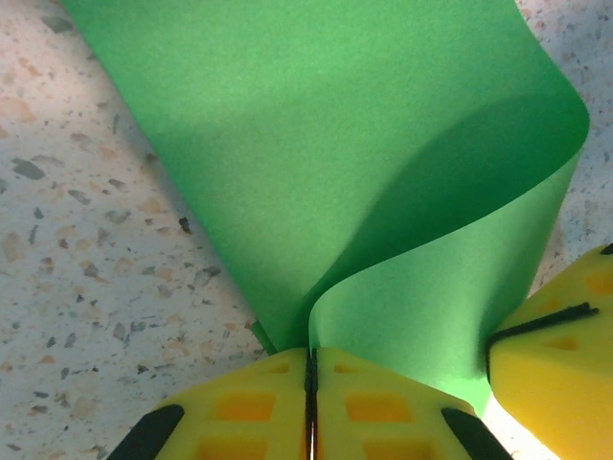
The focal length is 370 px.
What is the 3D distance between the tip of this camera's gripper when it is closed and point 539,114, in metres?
0.09

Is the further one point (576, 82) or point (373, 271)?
point (576, 82)

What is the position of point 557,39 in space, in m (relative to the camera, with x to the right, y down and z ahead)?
(0.071, -0.053, 0.103)

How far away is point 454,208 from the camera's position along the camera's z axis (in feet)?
0.32

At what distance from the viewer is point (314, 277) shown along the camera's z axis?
0.288ft

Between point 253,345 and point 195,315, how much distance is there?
16mm

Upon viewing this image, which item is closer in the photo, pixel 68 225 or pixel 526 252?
pixel 68 225

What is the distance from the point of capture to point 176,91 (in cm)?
7.2

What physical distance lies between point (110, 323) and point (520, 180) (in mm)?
107

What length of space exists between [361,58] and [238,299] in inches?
2.40

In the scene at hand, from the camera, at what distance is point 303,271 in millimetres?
87

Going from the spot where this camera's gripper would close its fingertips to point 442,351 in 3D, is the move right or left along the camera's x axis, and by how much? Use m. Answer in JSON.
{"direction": "right", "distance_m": 0.031}

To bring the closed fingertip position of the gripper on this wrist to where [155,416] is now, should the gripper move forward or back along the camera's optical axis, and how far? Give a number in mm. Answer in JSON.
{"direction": "back", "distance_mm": 33}

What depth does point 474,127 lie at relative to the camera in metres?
0.10

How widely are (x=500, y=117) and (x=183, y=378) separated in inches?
4.00

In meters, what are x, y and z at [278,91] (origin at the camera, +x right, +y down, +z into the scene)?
(-0.006, -0.029, 0.078)

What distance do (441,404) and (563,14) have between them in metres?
0.11

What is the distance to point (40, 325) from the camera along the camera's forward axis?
0.07m

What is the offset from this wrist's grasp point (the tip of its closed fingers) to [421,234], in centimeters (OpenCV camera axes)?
(2.8, -3.3, 0.1)

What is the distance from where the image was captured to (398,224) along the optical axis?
0.09m

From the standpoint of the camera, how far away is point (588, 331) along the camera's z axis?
0.231 feet

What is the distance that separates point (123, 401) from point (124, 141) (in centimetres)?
5.5

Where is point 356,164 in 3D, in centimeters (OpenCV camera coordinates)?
(1.2, -1.5, 8.7)

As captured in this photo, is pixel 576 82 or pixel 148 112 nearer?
pixel 148 112

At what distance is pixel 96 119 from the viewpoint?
0.07 metres
